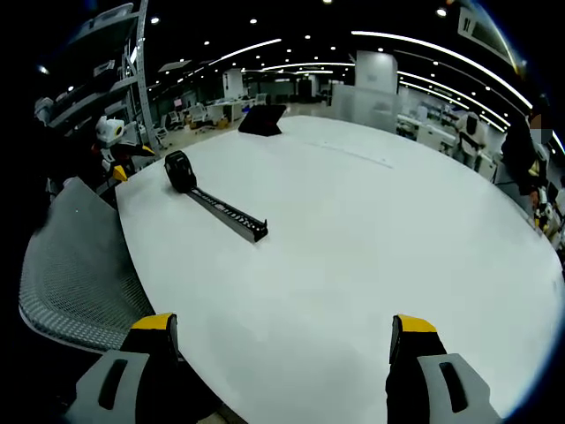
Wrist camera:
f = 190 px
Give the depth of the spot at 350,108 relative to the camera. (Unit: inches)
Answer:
39.6 inches
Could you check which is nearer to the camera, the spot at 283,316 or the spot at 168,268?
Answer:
The spot at 283,316
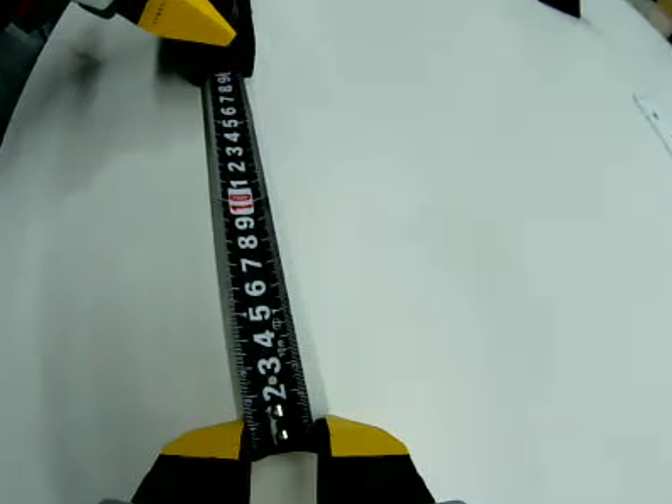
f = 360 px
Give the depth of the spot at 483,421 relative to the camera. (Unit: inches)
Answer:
5.0 inches
